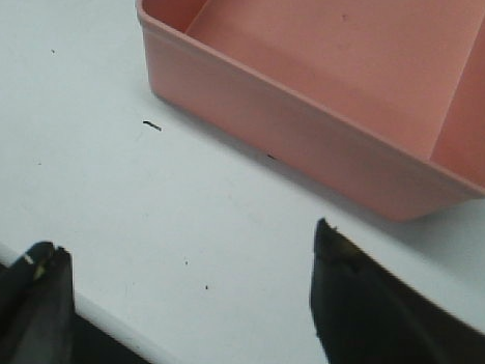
Work out how much the end effector should move sideways and vertically to point at the pink bin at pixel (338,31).
a. 13.0 cm left; 0.1 cm up
b. 13.0 cm right; 0.1 cm up
b
how far do I still have to push forward to be even with the pink bin
a. 34.3 cm
b. 15.7 cm
c. 74.8 cm
a
